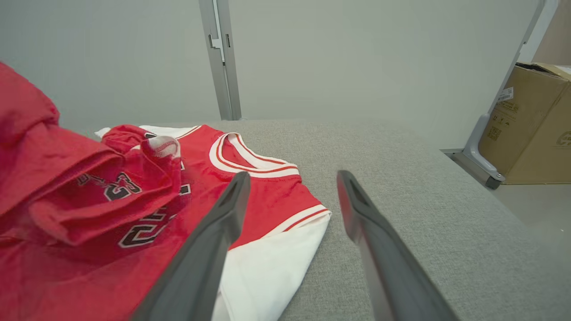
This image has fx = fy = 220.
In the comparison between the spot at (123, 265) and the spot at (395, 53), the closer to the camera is the spot at (123, 265).
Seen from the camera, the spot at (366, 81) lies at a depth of 712 millimetres.
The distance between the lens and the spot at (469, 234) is 226 millimetres.
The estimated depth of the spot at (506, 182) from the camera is 887 millimetres.
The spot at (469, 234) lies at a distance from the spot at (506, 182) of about 984 millimetres.
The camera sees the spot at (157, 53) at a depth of 585 millimetres.
